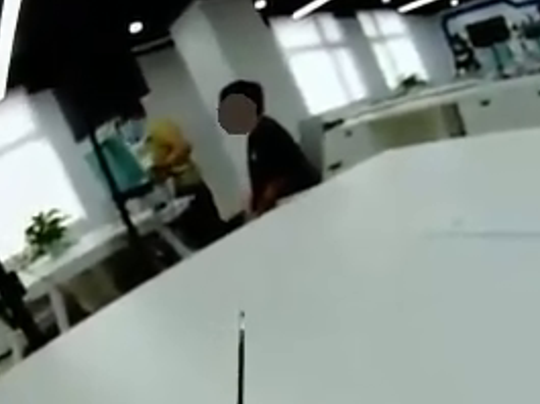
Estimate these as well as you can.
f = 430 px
What's the range from the camera to pixel 170,56? Report lengths in mm.
Answer:
The image puts pixel 170,56 at a depth of 4649 mm.
What's the range from the camera to pixel 162,58? Report lengths in mm.
Answer:
The image puts pixel 162,58 at a depth of 4606 mm.
What's the range from the camera to pixel 520,217? Report lengths in mm.
Answer:
The image puts pixel 520,217 at a depth of 390 mm.
What's the range from the camera to pixel 345,347? Report lengths in mm.
Answer:
The image puts pixel 345,347 at a depth of 283 mm.
